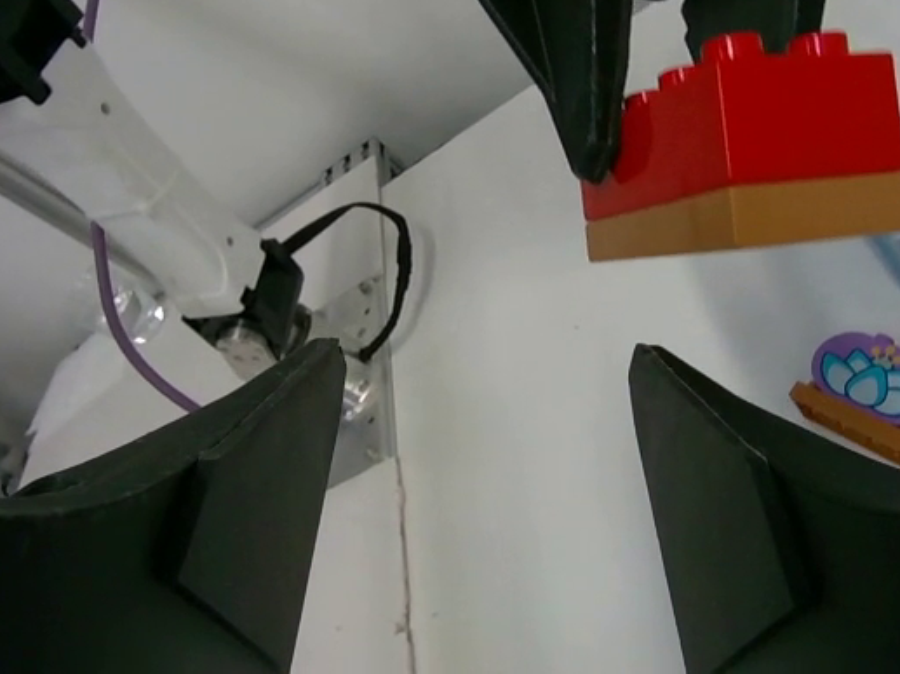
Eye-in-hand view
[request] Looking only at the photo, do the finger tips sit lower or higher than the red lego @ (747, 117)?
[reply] lower
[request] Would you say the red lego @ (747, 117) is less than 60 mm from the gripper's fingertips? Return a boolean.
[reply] false
